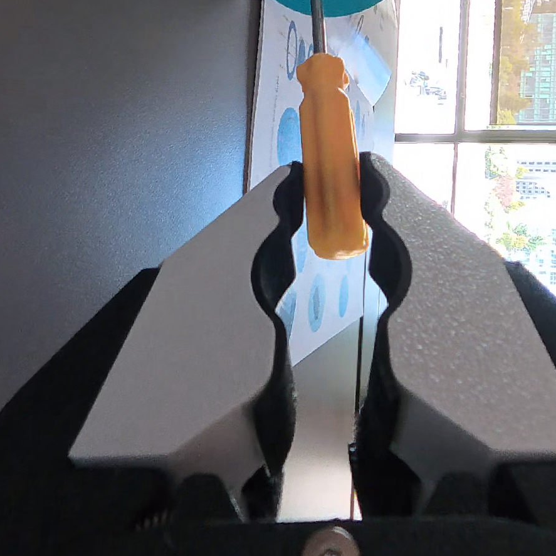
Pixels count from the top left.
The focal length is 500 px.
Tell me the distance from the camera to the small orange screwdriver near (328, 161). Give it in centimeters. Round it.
14

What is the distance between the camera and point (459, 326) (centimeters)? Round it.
8

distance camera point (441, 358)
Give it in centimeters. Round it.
8

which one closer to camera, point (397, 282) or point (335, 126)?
point (397, 282)

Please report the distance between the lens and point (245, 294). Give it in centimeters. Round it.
9

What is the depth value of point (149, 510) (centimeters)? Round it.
7

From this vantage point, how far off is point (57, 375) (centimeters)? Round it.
8

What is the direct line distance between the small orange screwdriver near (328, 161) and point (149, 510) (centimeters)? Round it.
10

